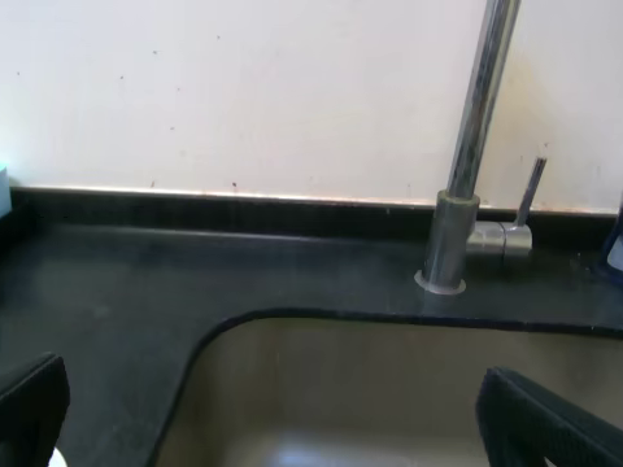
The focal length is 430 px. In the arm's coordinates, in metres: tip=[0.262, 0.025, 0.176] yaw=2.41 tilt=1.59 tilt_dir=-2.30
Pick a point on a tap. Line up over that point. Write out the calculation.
Tap: pixel (474, 143)
Where the gripper would land: below the picture
Error right in the picture ≈ 0.159 m
Error up in the picture ≈ 0.278 m
Picture right, in the arm's axes = (cos(yaw), sin(yaw)) = (cos(2.41), sin(2.41)) = (-0.744, 0.668)
Picture up, in the arm's axes = (-sin(yaw), cos(yaw)) = (-0.668, -0.744)
Move = error right * picture right + error up * picture up = 0.159 * (-0.744, 0.668) + 0.278 * (-0.668, -0.744) = (-0.304, -0.101) m
Target = tip + move = (0.262, 0.025) + (-0.304, -0.101) = (-0.042, -0.076) m
Length of the move = sqrt((-0.304)^2 + (-0.101)^2) = 0.320 m
Lined up to begin with (within 0.02 m)? 0.320 >= 0.02, so no
